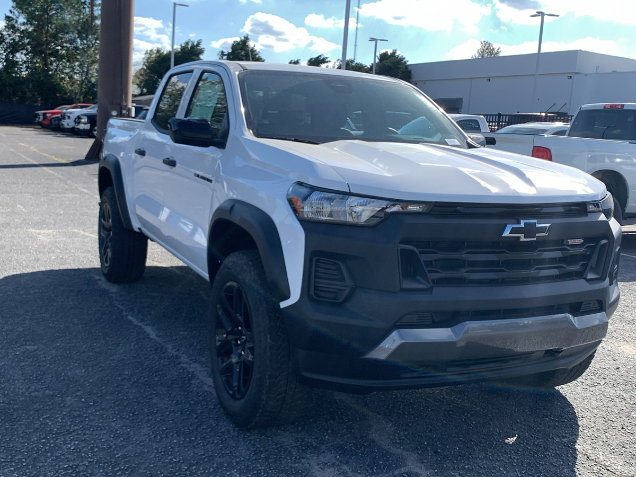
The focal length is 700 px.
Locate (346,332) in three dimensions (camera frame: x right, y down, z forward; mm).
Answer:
(114, 374, 2801)

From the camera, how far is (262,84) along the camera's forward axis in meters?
4.22

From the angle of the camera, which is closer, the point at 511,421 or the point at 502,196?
the point at 502,196

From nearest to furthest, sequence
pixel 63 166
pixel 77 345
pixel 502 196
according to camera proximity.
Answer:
pixel 502 196 < pixel 77 345 < pixel 63 166

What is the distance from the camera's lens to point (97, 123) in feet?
61.6

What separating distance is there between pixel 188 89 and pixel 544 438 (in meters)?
3.22

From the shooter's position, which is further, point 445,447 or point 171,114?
point 171,114

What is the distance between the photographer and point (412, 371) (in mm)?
2898

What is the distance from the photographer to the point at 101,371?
4.11 meters

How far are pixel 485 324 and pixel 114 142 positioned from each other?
4.14 metres

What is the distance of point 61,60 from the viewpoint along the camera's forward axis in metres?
56.5

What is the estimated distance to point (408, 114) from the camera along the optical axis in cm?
454

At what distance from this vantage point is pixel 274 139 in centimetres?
376

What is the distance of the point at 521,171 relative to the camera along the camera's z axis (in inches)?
132

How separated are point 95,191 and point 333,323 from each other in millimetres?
10408

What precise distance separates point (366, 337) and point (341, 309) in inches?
5.9

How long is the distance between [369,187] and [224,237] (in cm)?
107

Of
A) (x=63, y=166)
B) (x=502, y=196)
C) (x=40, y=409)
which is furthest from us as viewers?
(x=63, y=166)

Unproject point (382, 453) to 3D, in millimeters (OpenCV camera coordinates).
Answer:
(299, 990, 3213)

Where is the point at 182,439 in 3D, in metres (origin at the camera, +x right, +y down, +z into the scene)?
(-0.63, 0.94, 3.30)

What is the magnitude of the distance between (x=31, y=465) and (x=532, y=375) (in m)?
2.56

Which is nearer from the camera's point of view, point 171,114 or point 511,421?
point 511,421

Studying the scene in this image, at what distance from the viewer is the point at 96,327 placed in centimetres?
490
